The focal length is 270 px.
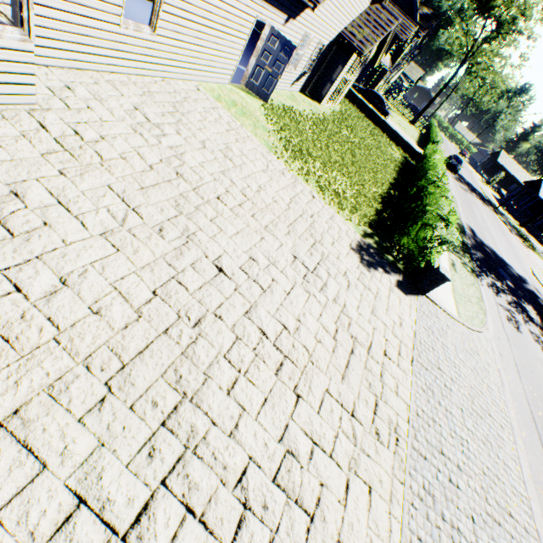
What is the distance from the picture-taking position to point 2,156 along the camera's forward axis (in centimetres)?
386

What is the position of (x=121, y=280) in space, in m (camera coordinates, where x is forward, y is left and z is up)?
(3.75, 2.07, -0.12)

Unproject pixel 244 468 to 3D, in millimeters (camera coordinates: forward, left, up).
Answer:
(3223, 317, -2341)

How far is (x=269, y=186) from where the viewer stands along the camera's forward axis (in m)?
7.51

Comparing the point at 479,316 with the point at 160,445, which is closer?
the point at 160,445

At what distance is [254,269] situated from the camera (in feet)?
17.3

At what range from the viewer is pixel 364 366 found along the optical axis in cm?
536

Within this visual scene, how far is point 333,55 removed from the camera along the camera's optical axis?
15398mm

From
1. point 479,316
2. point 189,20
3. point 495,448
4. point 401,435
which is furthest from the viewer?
point 479,316

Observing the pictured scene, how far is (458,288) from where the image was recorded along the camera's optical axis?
1063 centimetres

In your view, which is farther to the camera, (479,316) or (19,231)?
(479,316)

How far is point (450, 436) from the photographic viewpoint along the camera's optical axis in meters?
5.44

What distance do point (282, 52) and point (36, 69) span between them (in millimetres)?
8266

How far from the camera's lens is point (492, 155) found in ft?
249

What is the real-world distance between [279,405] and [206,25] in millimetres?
9825

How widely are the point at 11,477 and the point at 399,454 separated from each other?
5074mm

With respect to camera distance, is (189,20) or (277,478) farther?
(189,20)

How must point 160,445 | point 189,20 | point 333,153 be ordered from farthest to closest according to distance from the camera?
point 333,153
point 189,20
point 160,445

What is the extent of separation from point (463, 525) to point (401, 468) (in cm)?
130

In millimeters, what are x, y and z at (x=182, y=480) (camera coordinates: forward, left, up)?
(2854, 932, -2198)

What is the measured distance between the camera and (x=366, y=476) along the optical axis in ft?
13.2

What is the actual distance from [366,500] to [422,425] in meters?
2.15

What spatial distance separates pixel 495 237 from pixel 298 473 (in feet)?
95.3
